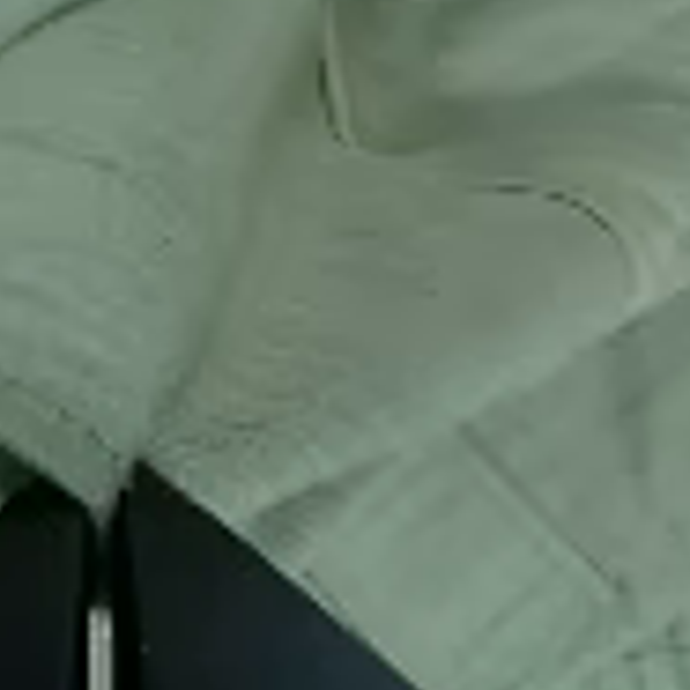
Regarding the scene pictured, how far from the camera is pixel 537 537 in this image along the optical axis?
15.91 inches

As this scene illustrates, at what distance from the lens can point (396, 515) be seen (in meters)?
0.403

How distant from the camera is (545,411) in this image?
1.296 ft

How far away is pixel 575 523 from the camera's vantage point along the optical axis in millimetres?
403

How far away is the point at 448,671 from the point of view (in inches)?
16.27

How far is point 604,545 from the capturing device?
0.405 metres

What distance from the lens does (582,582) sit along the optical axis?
0.408m

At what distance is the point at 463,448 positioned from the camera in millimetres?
400
